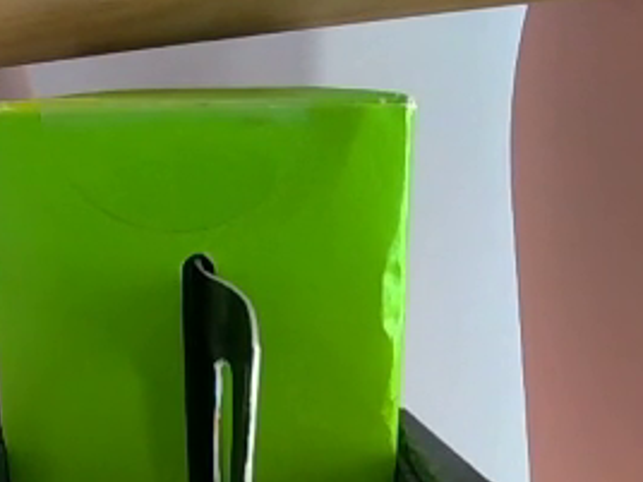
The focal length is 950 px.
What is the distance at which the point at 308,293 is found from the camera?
0.115 meters

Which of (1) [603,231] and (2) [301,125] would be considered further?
(1) [603,231]

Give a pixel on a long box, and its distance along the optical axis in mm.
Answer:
[193,324], 114 mm

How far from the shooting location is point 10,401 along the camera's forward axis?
114mm

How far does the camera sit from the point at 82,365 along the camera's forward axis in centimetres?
11.3

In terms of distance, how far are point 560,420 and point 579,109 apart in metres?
0.102

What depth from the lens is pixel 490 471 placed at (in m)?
0.422

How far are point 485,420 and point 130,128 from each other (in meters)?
0.336

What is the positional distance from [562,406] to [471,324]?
0.110 metres

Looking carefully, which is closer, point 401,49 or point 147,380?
point 147,380

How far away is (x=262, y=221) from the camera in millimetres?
113

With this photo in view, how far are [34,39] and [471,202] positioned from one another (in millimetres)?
238

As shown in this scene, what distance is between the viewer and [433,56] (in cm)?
38.8

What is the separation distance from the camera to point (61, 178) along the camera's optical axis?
110 mm

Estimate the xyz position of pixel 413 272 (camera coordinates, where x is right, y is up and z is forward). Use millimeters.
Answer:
(39, -14, 406)

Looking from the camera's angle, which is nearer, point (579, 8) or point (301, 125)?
point (301, 125)

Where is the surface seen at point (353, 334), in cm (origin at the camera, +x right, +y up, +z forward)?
(0.4, -1.2, 11.7)

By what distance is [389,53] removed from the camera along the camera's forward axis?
0.384 metres
